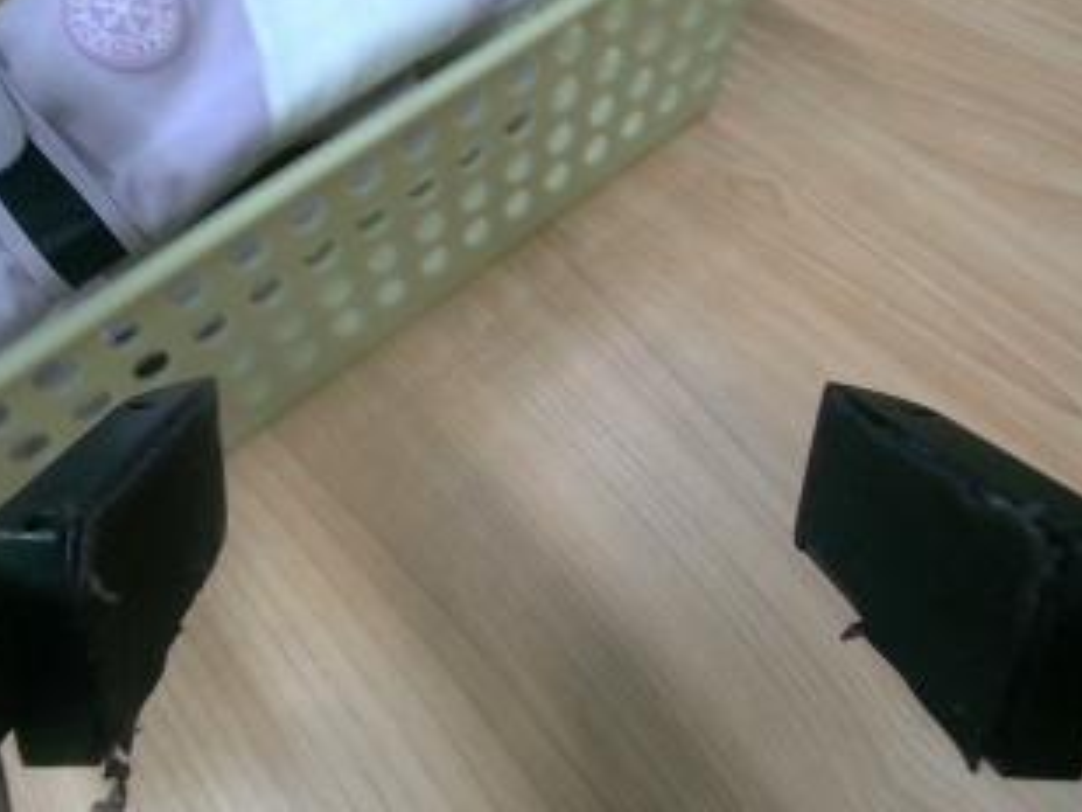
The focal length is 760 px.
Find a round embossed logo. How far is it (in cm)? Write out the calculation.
Pixel: (110, 19)
Opposite edges: (68, 21), (187, 21)
Size in pixels = 187 − 68 = 119 px
Actual size ≈ 2.9 cm
Distance from the camera = focal length × actual size ÷ size in pixels = 760 × 2.9 ÷ 119 = 18.5 cm
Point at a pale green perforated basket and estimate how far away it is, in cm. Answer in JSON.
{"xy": [309, 267], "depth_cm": 17.5}
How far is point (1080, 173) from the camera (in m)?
0.23
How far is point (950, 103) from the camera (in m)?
0.24
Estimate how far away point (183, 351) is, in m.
0.17
